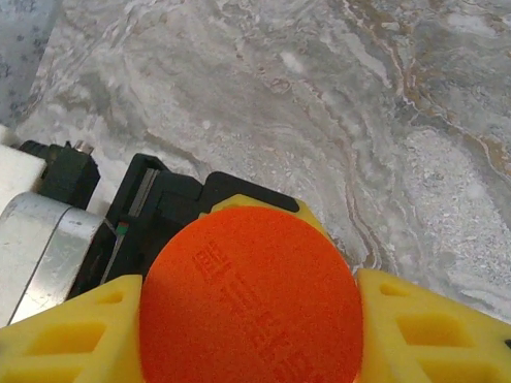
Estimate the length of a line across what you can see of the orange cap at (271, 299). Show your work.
Real size ≈ 4.4 cm
Edge pixels: (140, 299), (359, 299)
Size in the image = 359 − 140 = 219 px
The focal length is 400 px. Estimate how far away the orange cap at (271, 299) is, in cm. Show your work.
Distance = focal length × real size ÷ size in the image = 400 × 4.4 ÷ 219 = 8.0 cm
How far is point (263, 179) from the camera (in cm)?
39.3
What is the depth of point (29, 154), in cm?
11.4
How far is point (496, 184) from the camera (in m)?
0.295
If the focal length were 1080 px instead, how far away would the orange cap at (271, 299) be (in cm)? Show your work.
Distance = focal length × real size ÷ size in the image = 1080 × 4.4 ÷ 219 = 21.7 cm
